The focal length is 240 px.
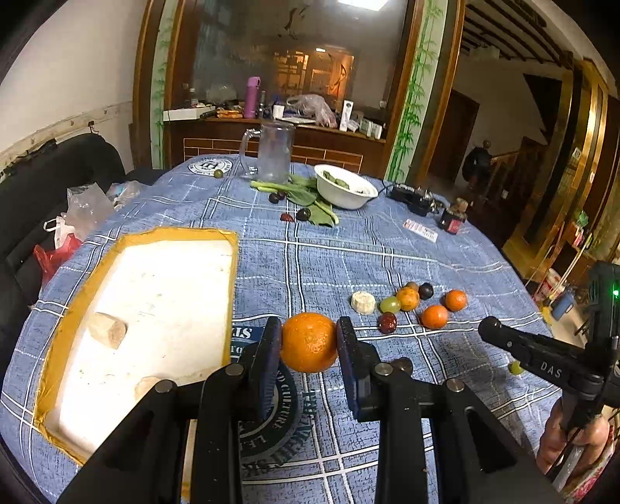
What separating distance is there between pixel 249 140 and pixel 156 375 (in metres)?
1.15

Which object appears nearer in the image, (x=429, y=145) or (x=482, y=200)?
(x=429, y=145)

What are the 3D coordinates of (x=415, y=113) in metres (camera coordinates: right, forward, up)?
(0.617, 1.092, 0.857)

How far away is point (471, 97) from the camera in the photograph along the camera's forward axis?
309.4cm

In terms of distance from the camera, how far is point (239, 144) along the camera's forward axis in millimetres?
1071

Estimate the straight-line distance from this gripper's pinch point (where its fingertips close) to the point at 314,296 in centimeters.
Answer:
16.8

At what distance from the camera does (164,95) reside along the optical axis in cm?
88.8

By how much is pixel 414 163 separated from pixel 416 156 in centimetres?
5.1

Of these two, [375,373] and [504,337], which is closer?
[375,373]

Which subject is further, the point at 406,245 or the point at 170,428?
the point at 406,245

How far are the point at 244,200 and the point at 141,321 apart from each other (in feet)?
1.06

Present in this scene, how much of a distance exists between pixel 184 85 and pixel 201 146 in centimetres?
45.4

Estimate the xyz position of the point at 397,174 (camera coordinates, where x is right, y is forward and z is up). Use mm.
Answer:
(552, 1348, 543)

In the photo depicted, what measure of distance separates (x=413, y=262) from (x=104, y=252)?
1.672 ft

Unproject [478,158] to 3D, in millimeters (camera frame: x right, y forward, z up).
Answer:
(2302, 2413, 1393)

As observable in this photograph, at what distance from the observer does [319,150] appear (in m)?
1.10

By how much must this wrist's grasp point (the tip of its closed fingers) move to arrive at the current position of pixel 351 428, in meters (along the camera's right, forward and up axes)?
(0.038, 0.041, -0.113)

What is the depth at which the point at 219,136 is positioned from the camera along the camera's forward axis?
3.428 ft

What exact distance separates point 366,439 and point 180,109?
1383 millimetres

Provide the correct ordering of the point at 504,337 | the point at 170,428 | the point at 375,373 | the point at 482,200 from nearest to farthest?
the point at 170,428, the point at 375,373, the point at 504,337, the point at 482,200

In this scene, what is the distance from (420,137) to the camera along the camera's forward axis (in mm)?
1168

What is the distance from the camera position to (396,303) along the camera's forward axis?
0.28 m

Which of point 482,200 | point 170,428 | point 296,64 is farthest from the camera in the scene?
point 482,200

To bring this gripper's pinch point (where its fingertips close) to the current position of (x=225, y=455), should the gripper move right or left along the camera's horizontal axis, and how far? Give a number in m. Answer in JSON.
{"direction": "left", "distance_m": 0.019}

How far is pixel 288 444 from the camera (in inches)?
6.10

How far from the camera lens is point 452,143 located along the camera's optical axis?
3.62 meters

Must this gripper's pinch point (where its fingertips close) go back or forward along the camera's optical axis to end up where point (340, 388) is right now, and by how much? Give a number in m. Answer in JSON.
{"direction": "forward", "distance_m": 0.074}
